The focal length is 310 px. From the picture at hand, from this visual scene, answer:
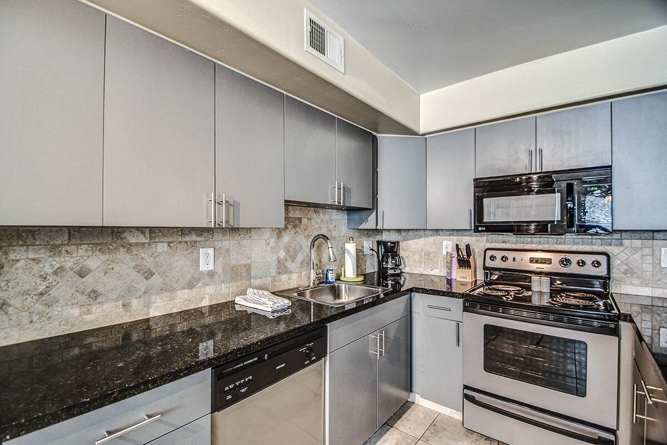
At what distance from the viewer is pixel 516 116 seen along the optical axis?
2.25 m

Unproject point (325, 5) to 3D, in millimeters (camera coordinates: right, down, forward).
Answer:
(-42, -1127, 1597)

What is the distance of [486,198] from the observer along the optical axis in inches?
91.7

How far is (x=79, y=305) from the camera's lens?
4.21ft

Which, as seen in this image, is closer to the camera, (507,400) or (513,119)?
(507,400)

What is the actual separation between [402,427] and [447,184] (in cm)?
185

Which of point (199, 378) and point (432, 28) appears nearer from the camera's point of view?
point (199, 378)

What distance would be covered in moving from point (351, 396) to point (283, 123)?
1.61 m

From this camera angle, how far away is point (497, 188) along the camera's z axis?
228cm

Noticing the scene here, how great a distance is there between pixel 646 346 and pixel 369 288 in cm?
144

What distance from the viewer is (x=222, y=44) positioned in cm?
134

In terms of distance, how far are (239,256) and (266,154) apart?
0.65 m

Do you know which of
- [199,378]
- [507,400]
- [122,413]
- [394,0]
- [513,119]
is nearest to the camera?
[122,413]

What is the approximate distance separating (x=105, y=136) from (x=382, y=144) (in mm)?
2025

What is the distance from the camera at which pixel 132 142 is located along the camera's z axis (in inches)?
45.9

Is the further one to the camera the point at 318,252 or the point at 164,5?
the point at 318,252

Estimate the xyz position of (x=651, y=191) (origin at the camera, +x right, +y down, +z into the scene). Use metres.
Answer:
(1.89, -0.18, 1.82)

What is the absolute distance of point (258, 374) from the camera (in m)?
1.22

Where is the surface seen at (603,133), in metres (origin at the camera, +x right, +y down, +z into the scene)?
(1.72, -0.56, 1.95)

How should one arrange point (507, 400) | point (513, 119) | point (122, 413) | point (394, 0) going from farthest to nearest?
1. point (513, 119)
2. point (507, 400)
3. point (394, 0)
4. point (122, 413)

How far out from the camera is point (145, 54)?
1.21 metres

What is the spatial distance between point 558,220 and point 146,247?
2.47 metres

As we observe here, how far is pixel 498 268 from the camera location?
8.13 ft
